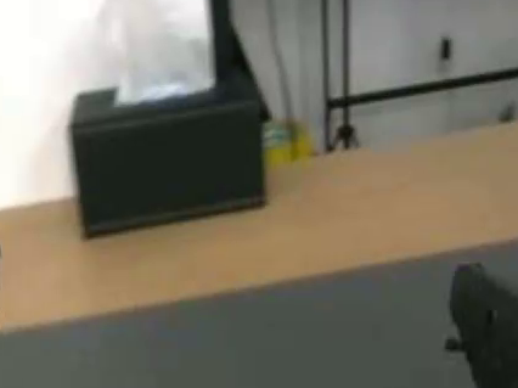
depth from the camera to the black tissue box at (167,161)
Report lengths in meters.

0.615 meters.

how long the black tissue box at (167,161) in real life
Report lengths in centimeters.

19.4 centimeters.

